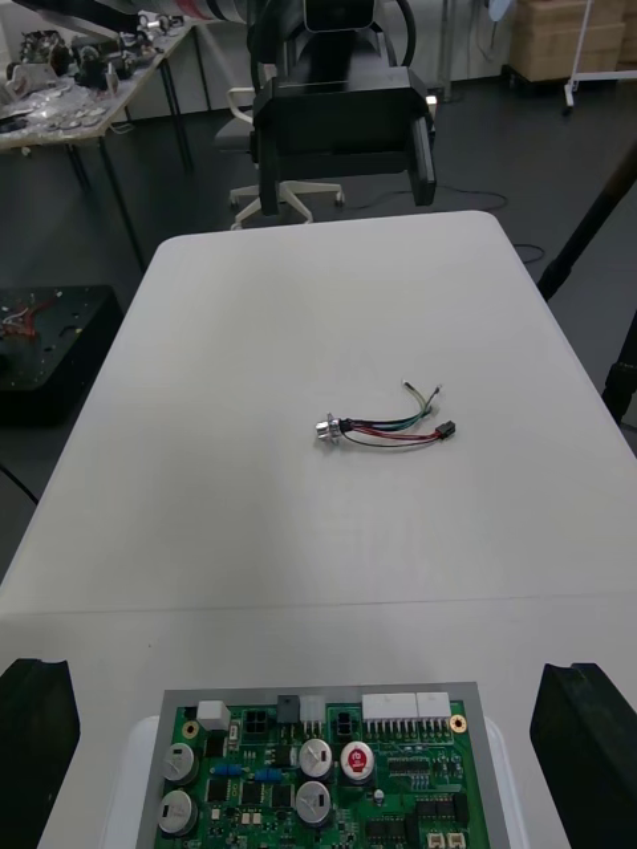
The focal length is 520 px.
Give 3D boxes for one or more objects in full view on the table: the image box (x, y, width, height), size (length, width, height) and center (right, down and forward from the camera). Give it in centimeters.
1. wire harness with connector: [316, 381, 139, 67]; [16.9, 6.8, 2.5]; [8.3, -0.6, 66.7] cm

